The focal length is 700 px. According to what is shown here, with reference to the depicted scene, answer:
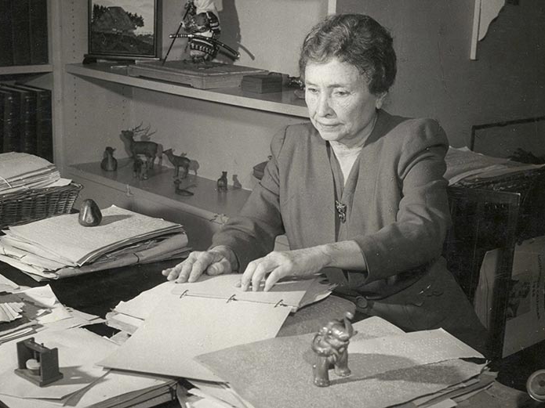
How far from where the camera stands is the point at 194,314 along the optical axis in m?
1.11

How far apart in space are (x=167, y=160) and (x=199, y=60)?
28.1 inches

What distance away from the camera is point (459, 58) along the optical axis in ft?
7.51

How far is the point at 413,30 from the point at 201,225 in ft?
3.54

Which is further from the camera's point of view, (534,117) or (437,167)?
(534,117)

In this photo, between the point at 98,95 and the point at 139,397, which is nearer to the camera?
the point at 139,397

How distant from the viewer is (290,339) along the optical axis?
1030 millimetres

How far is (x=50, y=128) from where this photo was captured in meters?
3.02

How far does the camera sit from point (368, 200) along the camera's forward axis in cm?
156

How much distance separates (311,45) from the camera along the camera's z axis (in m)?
1.52

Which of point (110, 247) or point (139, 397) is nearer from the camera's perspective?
point (139, 397)

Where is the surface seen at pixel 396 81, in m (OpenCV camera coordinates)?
(0.38, -0.37, 2.14)

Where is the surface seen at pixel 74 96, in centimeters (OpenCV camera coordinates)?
(-89, -48, 312)

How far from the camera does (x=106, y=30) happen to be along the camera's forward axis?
10.0 ft

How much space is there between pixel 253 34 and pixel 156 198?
2.50 feet

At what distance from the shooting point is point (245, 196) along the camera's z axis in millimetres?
2846

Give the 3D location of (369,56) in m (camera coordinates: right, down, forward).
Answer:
(0.21, -0.32, 1.53)

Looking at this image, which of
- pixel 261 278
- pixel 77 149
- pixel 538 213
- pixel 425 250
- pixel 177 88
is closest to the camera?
pixel 261 278

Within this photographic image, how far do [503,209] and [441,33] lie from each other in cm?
78

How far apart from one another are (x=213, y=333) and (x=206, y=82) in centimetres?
159

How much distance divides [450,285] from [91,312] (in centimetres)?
80

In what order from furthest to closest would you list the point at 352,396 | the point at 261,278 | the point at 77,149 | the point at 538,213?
the point at 77,149, the point at 538,213, the point at 261,278, the point at 352,396

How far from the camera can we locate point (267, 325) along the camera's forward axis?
1070 mm
